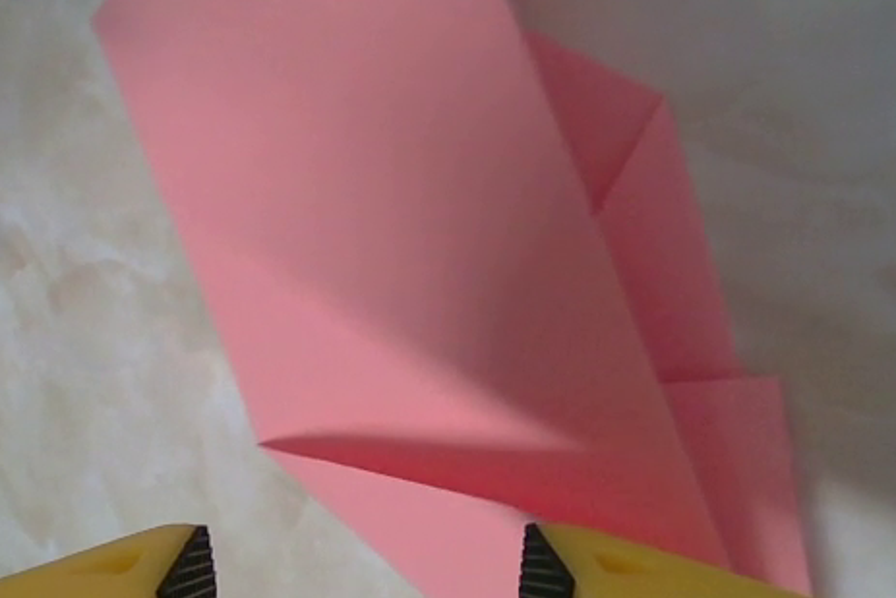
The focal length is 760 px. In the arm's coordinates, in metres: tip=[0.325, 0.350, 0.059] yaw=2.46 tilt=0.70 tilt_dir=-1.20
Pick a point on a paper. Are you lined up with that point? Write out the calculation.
Paper: at (448, 353)
Spot straight below the gripper: (519, 456)
Gap right in the picture ~ -0.013 m
Gap up in the picture ~ 0.016 m
Picture right, in the arm's axes = (cos(yaw), sin(yaw)) = (cos(2.46), sin(2.46)) = (-0.777, 0.630)
Picture up, in the arm's axes = (-sin(yaw), cos(yaw)) = (-0.630, -0.777)
Move = gap right * picture right + gap up * picture up = -0.013 * (-0.777, 0.630) + 0.016 * (-0.630, -0.777) = (0.000, -0.021) m
New position = tip + move = (0.325, 0.350) + (0.000, -0.021) = (0.325, 0.329) m
Distance to move = sqrt(0.000**2 + (-0.021)**2) = 0.021 m
Lined up (within 0.02 m)? 0.021 >= 0.02, so no
